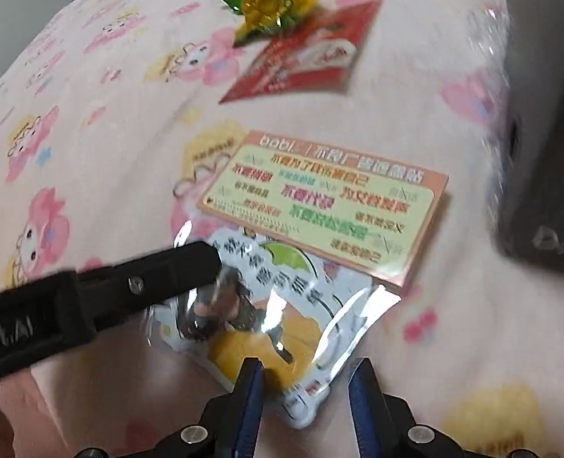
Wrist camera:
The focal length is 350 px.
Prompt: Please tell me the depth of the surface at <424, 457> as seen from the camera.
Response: 6.0 cm.

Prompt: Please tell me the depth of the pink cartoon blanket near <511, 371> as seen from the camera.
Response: 10.3 cm.

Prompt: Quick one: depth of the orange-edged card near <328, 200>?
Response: 15.1 cm.

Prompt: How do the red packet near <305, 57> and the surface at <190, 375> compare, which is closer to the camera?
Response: The surface at <190, 375>.

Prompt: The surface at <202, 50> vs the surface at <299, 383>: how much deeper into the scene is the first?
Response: 15.0 cm.

